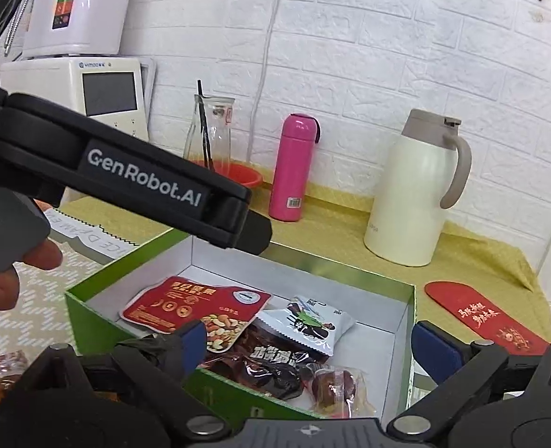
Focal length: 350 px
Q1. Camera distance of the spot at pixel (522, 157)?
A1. It's 543 mm away.

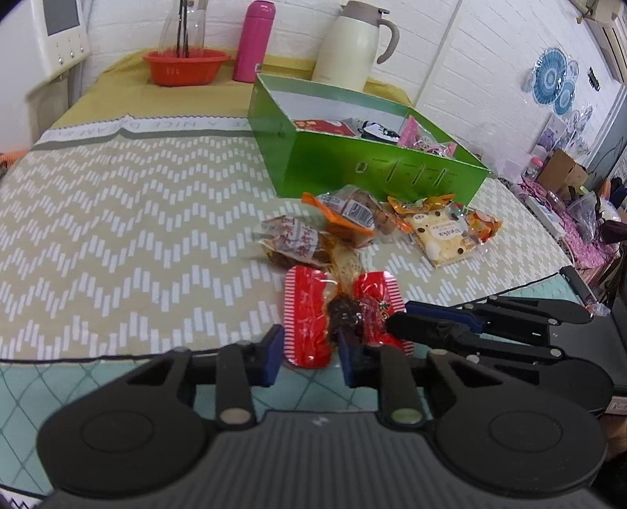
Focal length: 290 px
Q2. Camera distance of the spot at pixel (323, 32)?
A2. It's 573 mm away.

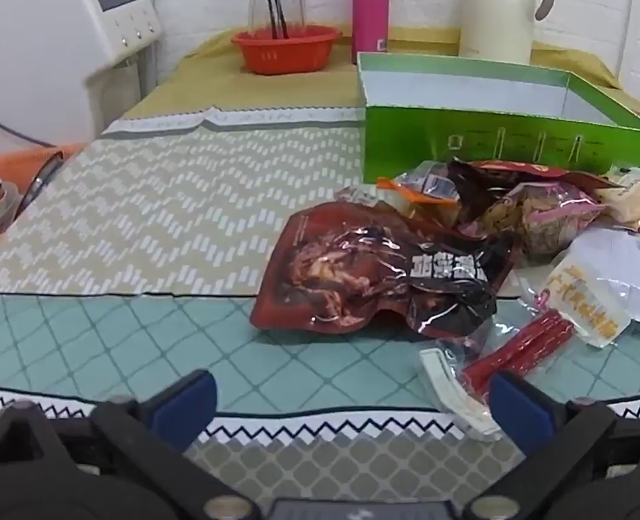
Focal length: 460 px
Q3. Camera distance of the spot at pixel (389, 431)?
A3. It's 190 mm away.

